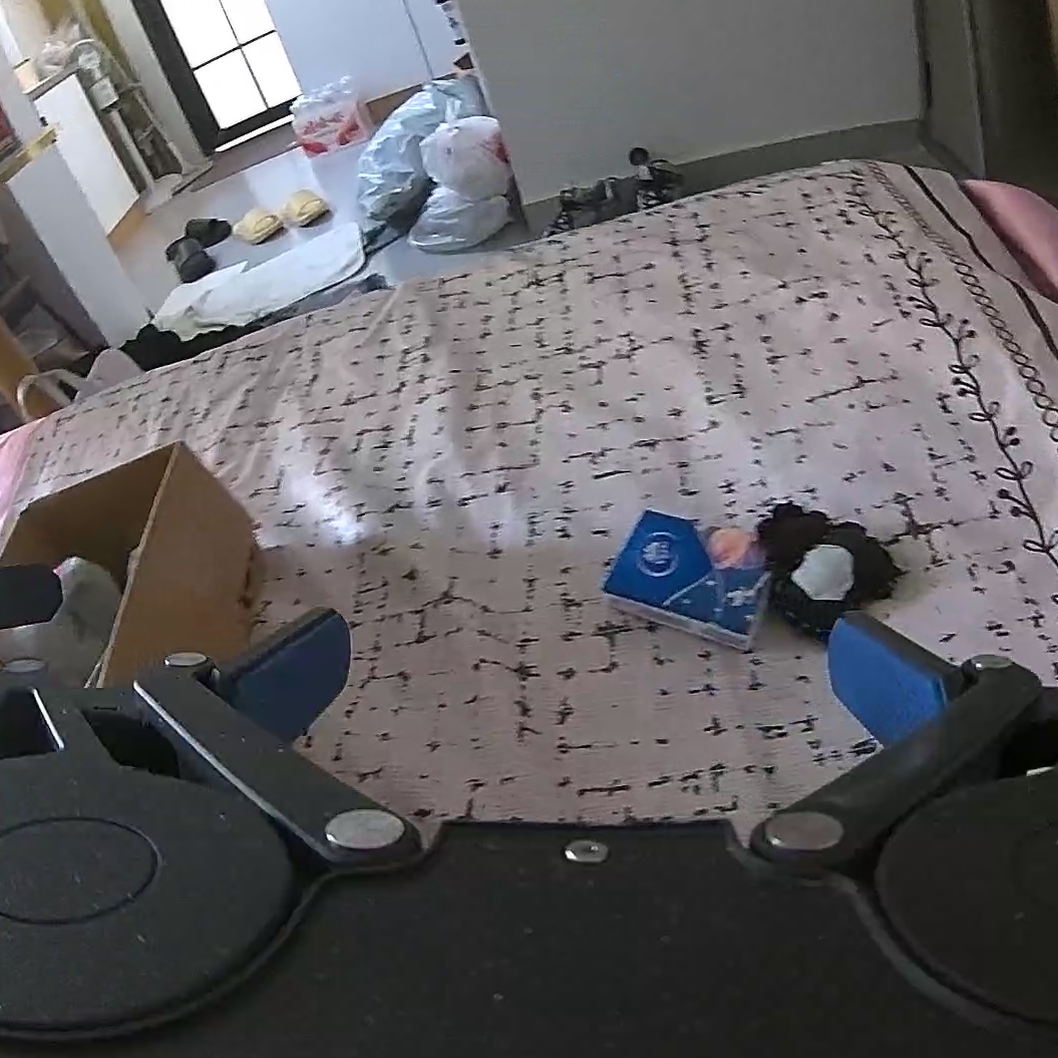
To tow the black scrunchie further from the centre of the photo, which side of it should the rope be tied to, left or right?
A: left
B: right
B

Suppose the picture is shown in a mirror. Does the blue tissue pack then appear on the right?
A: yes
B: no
B

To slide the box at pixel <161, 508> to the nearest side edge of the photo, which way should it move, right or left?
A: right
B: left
B

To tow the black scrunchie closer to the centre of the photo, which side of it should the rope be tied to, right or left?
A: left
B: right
A

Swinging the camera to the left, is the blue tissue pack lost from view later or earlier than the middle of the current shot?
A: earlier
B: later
A

